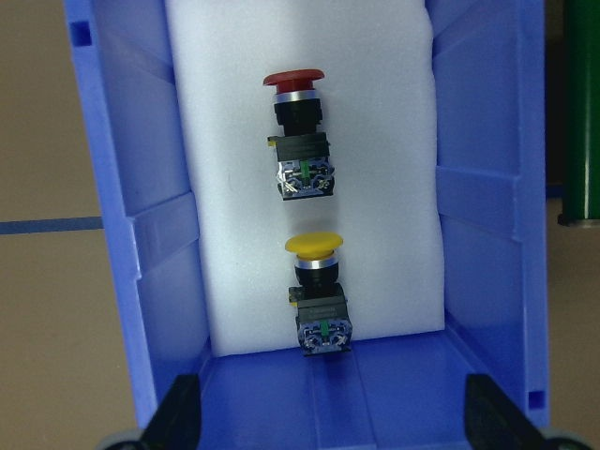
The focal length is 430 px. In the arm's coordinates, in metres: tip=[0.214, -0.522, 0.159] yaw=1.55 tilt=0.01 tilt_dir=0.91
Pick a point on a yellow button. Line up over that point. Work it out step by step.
Yellow button: pixel (311, 246)
Going straight down, the gripper lands at: (321, 293)
Error right in the picture ≈ -0.007 m
Error up in the picture ≈ 0.032 m
Picture right, in the arm's axes = (cos(yaw), sin(yaw)) = (cos(1.55), sin(1.55)) = (0.021, 1.000)
Picture up, in the arm's axes = (-sin(yaw), cos(yaw)) = (-1.000, 0.021)
Move = error right × picture right + error up × picture up = -0.007 × (0.021, 1.000) + 0.032 × (-1.000, 0.021) = (-0.032, -0.006) m
Target = tip + move = (0.214, -0.522) + (-0.032, -0.006) = (0.182, -0.528) m
Distance to move = √((-0.032)² + (-0.006)²) = 0.033 m
Lined up already (within 0.02 m)? 0.033 ≥ 0.02, so no
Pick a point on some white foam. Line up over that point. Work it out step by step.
White foam: pixel (369, 46)
Going straight down, the gripper lands at: (321, 293)
Error right in the picture ≈ 0.034 m
Error up in the picture ≈ 0.159 m
Picture right, in the arm's axes = (cos(yaw), sin(yaw)) = (cos(1.55), sin(1.55)) = (0.021, 1.000)
Picture up, in the arm's axes = (-sin(yaw), cos(yaw)) = (-1.000, 0.021)
Move = error right × picture right + error up × picture up = 0.034 × (0.021, 1.000) + 0.159 × (-1.000, 0.021) = (-0.158, 0.037) m
Target = tip + move = (0.214, -0.522) + (-0.158, 0.037) = (0.056, -0.485) m
Distance to move = √((-0.158)² + 0.037²) = 0.162 m
Lined up already (within 0.02 m)? 0.162 ≥ 0.02, so no
